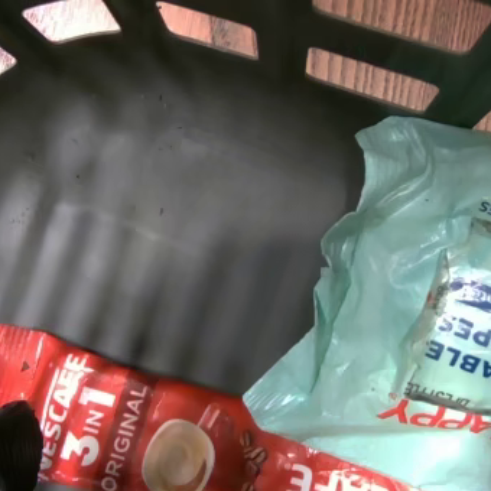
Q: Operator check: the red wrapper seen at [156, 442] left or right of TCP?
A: Should be left.
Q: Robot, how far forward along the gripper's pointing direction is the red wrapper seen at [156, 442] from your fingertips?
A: Close to 0.013 meters.
